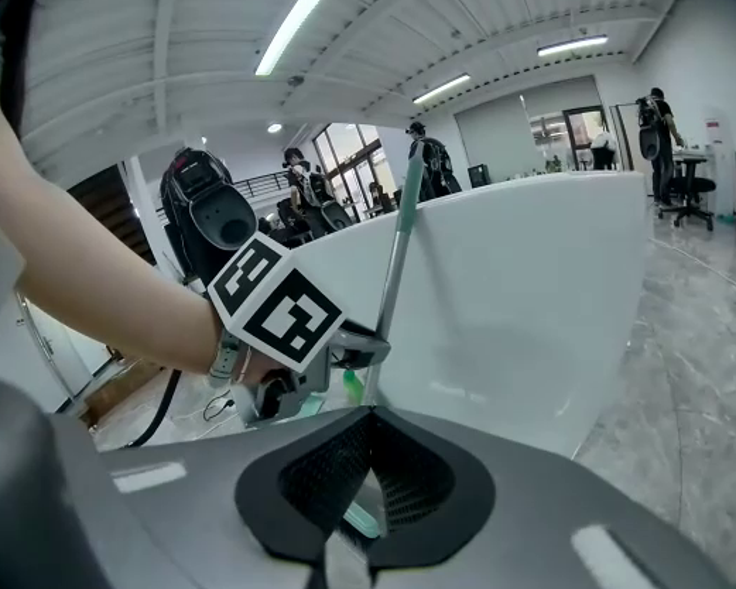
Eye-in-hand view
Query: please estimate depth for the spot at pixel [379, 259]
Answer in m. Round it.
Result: 0.35 m
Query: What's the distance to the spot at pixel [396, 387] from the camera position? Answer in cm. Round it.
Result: 52 cm
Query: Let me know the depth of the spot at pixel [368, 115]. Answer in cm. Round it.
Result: 401 cm
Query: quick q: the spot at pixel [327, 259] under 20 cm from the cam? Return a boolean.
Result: false
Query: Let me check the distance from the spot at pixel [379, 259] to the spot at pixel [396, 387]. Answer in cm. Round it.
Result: 35 cm
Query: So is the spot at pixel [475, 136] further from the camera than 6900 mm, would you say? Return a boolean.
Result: false
